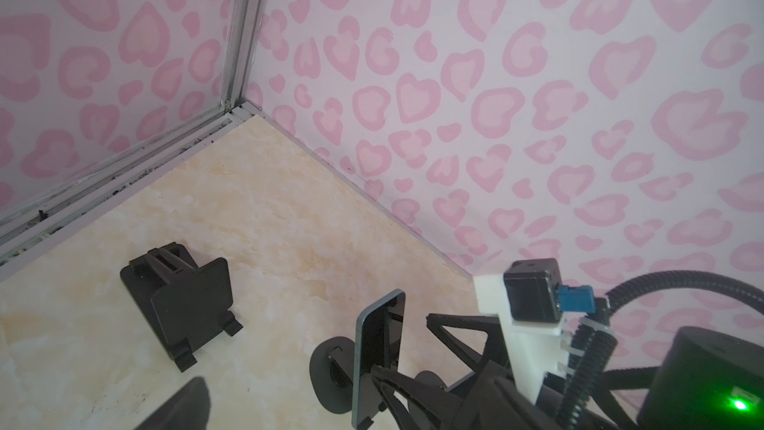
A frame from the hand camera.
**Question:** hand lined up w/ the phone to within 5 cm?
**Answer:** no

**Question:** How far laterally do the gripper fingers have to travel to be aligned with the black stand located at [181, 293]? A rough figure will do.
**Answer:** 14 cm to the left

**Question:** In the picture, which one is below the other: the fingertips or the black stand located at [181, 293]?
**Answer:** the fingertips

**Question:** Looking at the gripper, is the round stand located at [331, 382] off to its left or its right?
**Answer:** left

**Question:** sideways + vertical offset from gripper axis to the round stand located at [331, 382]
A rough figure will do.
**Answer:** 1 cm to the left, then 23 cm down

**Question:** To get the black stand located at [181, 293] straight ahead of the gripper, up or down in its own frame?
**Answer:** down

